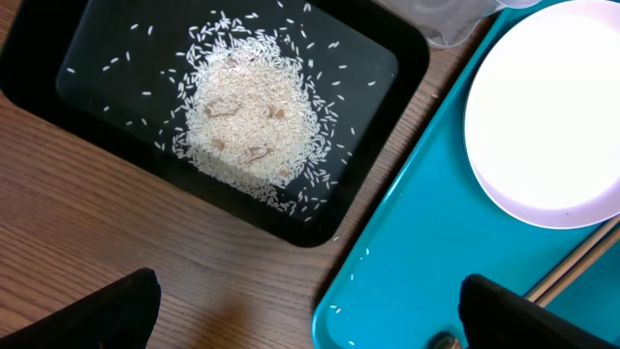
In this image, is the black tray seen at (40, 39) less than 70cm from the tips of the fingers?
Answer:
Yes
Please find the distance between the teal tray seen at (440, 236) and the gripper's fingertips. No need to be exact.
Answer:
Around 23cm
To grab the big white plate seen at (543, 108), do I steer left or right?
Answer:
Right
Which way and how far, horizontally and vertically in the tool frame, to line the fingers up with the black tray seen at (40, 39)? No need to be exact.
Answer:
20cm left and 6cm up
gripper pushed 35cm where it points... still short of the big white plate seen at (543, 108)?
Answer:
No
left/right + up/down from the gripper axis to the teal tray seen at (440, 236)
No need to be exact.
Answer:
12cm right and 11cm down
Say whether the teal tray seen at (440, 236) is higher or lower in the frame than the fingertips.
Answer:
Higher
